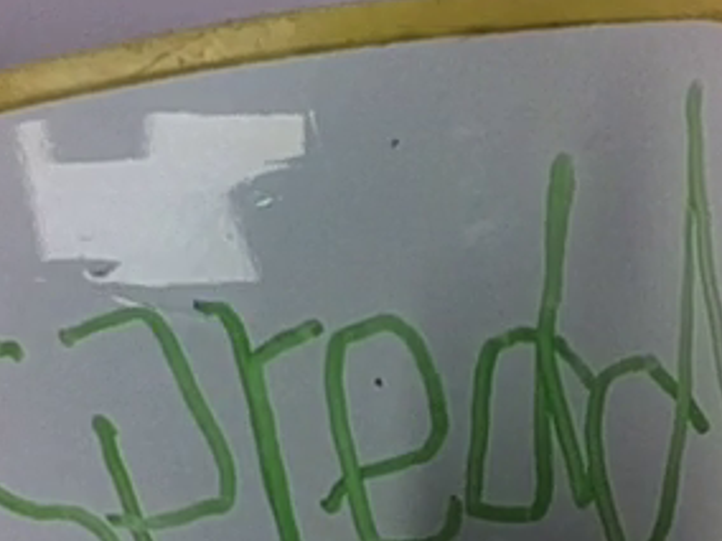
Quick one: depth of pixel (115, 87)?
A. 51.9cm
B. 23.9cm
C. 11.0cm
C
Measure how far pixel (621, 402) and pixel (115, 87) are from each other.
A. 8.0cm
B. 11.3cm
A
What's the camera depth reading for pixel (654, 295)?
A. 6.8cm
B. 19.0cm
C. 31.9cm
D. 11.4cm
D
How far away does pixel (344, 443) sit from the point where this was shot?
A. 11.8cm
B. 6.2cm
A
